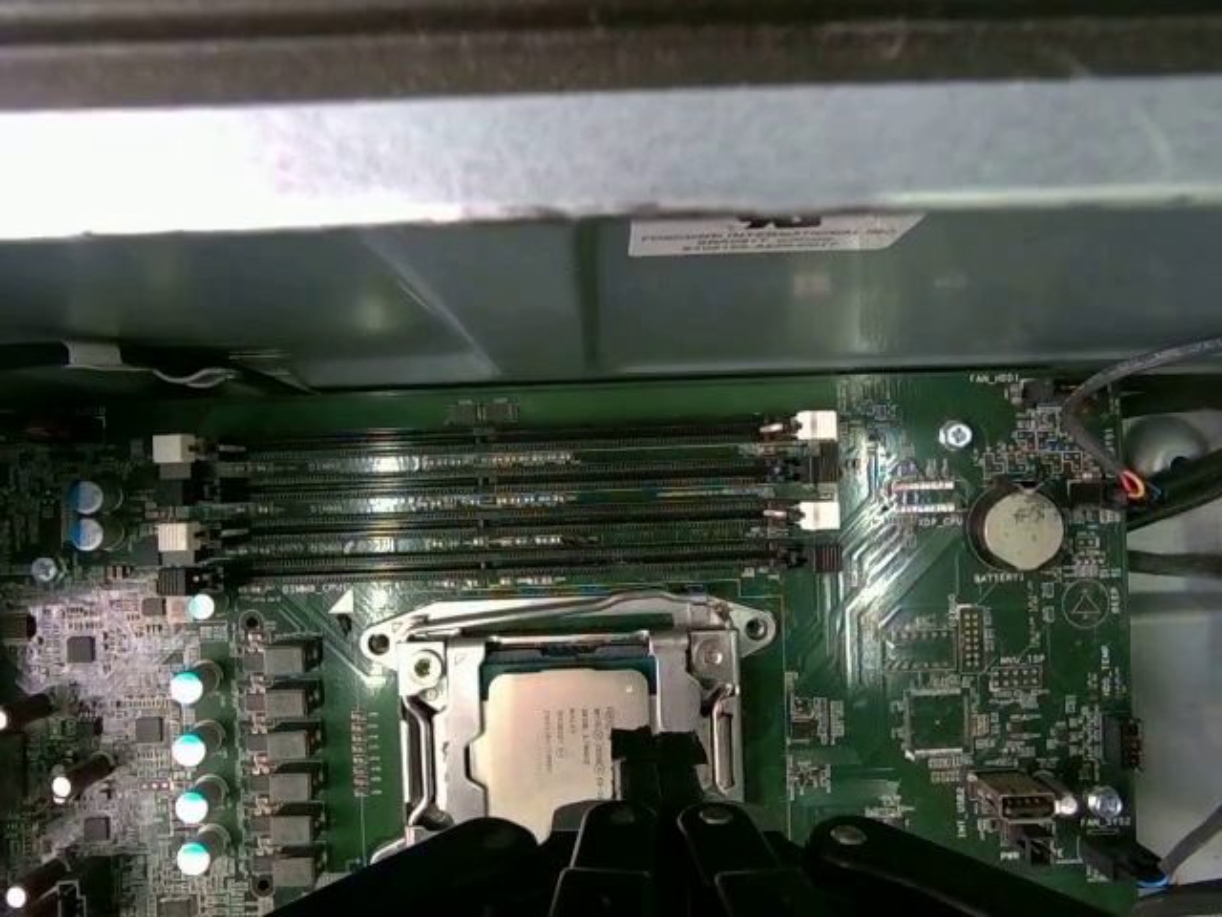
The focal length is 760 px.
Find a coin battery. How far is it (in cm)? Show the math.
Pixel: (1012, 526)
Edges: (974, 506), (1061, 550)
Apparent size = √((1061 - 974)² + (550 - 506)²) = 97 px
Real size ≈ 2.3 cm
Distance from the camera = focal length × real size / apparent size = 760 × 2.3 / 97 = 18.0 cm
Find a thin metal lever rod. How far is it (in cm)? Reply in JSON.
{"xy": [556, 612], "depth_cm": 18.5}
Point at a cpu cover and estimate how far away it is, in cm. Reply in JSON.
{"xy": [424, 717], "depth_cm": 18.3}
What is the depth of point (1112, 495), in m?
0.186
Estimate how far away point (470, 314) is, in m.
0.116
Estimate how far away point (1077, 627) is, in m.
0.191
